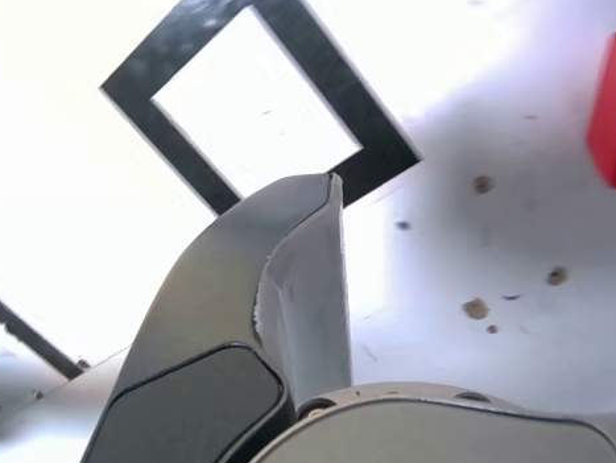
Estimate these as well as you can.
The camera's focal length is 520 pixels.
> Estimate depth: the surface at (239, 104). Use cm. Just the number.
21.6
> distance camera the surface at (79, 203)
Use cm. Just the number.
26.8
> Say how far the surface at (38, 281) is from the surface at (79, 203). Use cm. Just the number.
7.2
